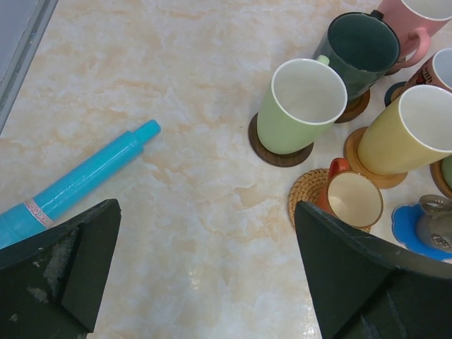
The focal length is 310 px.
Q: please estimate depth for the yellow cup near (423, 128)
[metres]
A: The depth is 0.364 metres.
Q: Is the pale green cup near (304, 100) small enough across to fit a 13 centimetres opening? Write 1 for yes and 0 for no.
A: 1
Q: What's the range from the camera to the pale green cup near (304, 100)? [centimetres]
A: Around 36.5 centimetres.
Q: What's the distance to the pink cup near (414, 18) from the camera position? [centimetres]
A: It's 37.0 centimetres away.
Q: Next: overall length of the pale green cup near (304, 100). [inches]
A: Maybe 4.4 inches.
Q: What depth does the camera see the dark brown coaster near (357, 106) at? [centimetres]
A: It's 43.1 centimetres away.
